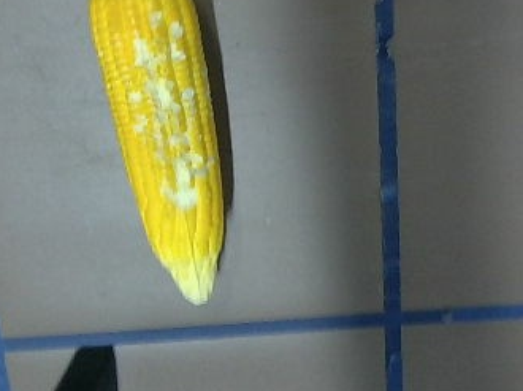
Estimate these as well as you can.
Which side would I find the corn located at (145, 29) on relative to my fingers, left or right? Going by the photo, left.
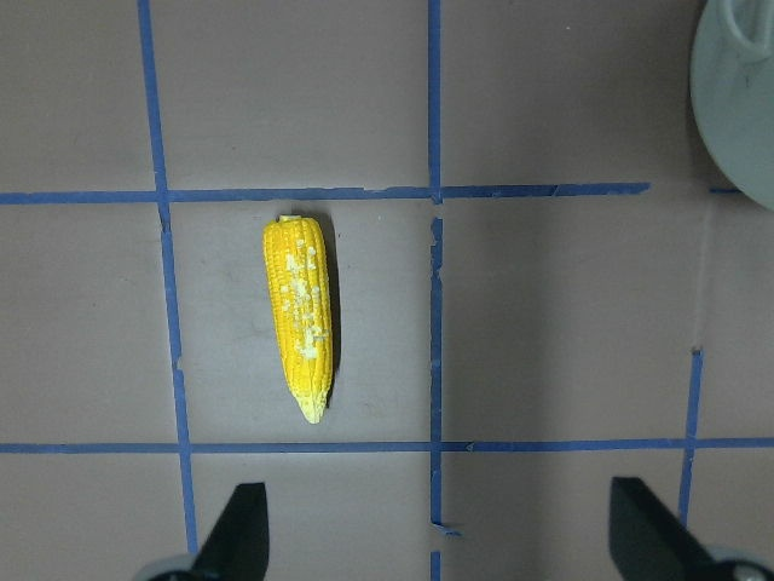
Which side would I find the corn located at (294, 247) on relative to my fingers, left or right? Going by the photo, left.
